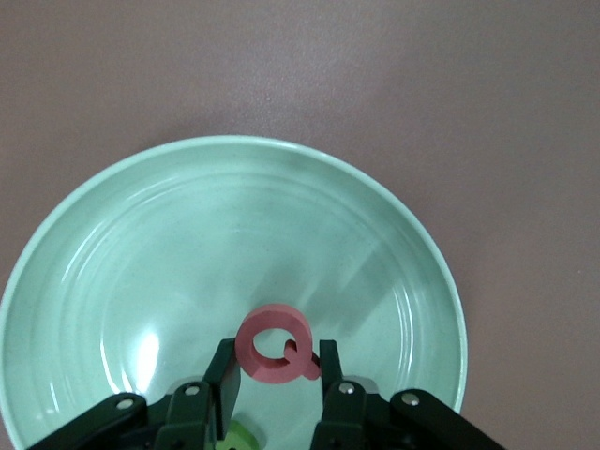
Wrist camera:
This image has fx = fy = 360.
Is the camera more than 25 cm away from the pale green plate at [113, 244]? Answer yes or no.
No
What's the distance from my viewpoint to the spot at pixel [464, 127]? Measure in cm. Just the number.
16.8
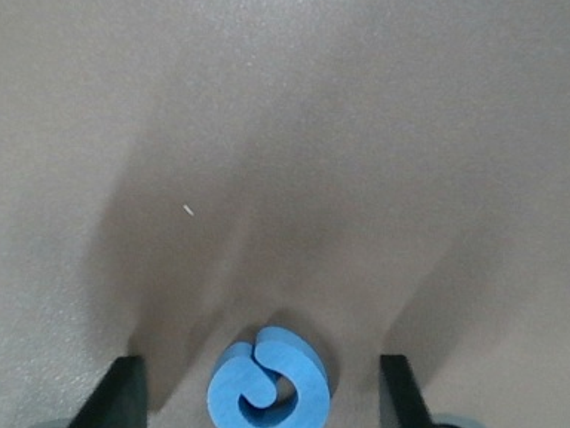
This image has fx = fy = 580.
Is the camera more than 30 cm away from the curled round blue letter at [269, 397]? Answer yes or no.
No
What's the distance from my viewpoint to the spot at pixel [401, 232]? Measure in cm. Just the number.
15.2
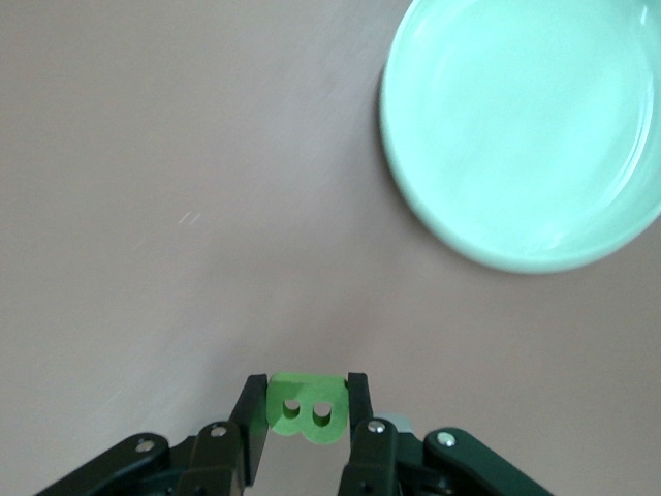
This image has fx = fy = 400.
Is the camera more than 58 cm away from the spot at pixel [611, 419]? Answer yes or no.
No
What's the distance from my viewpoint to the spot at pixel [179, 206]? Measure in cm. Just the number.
26.1
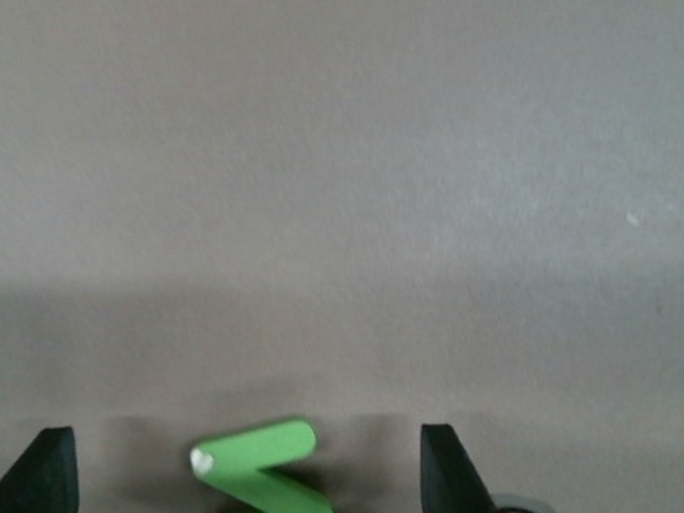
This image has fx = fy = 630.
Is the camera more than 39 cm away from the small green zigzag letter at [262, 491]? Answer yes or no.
No
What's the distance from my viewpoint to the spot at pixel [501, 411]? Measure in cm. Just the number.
17.5
